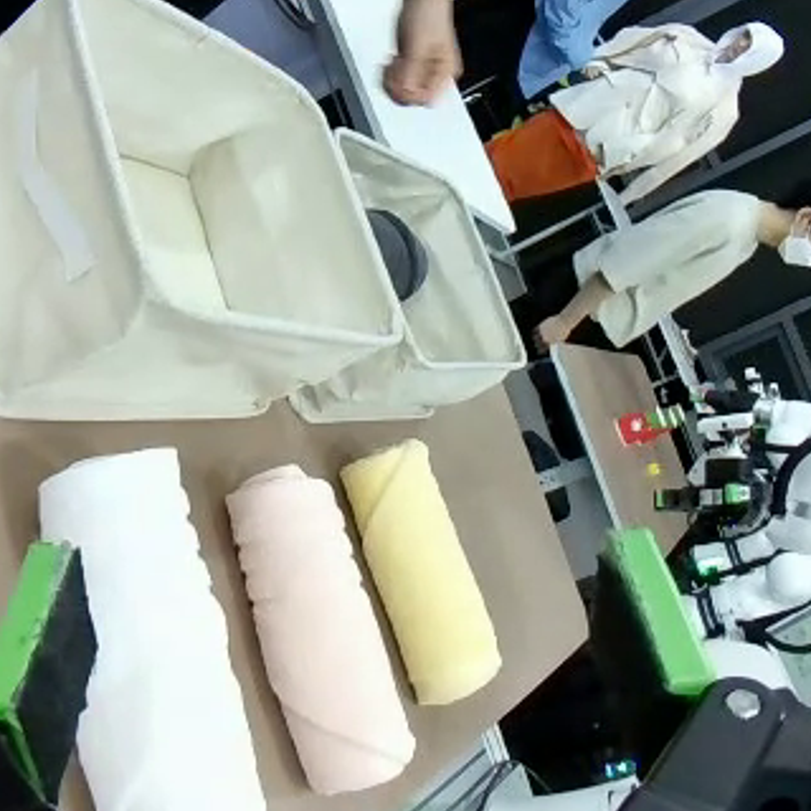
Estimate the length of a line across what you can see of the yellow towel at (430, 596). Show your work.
True size ≈ 20.9 cm
Opposite edges: (378, 452), (466, 695)
Size in pixels = √((466 - 378)² + (695 - 452)²) = 258 px
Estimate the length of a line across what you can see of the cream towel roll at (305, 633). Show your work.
True size ≈ 7.6 cm
Opposite edges: (261, 648), (374, 610)
Size in pixels = √((374 - 261)² + (648 - 610)²) = 119 px
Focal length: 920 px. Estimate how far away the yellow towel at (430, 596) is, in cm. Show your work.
Depth = focal length · true size / size in pixels = 920 · 20.9 / 258 = 74.5 cm
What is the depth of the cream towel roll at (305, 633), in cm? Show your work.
Depth = focal length · true size / size in pixels = 920 · 7.6 / 119 = 58.8 cm
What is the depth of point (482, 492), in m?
1.014
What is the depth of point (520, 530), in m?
1.062
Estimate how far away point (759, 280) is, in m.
3.666
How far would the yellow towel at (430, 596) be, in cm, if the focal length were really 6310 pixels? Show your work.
Depth = focal length · true size / size in pixels = 6310 · 20.9 / 258 = 511.2 cm
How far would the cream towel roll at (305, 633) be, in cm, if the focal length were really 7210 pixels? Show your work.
Depth = focal length · true size / size in pixels = 7210 · 7.6 / 119 = 460.5 cm
